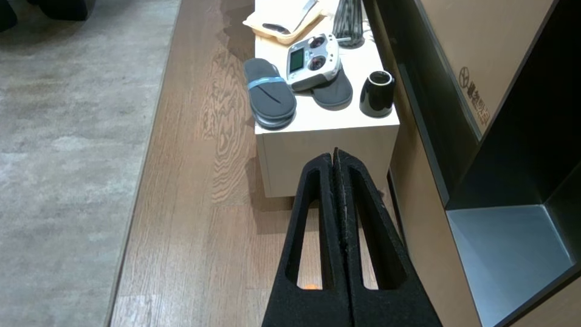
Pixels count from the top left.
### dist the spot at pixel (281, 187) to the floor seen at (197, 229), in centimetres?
33.3 centimetres

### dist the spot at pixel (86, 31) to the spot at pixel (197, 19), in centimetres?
57.2 centimetres

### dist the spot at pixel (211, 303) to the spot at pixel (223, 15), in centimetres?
156.0 centimetres

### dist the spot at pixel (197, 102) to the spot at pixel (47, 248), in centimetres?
79.2 centimetres

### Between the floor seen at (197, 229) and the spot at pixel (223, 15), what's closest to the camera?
the floor seen at (197, 229)

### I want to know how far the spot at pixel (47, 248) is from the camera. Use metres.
1.257 metres

